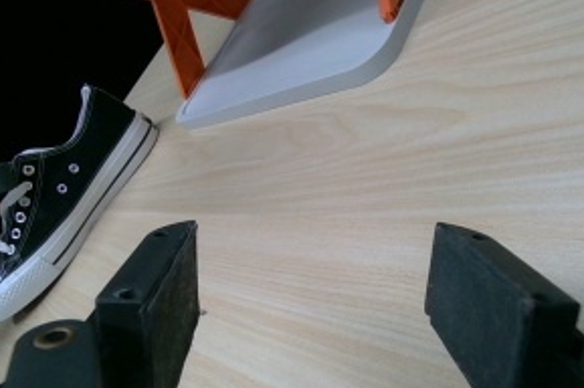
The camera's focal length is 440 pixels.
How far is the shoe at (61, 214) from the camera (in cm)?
39.3
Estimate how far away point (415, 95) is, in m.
0.213
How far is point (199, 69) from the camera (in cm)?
42.5
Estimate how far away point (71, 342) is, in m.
0.064
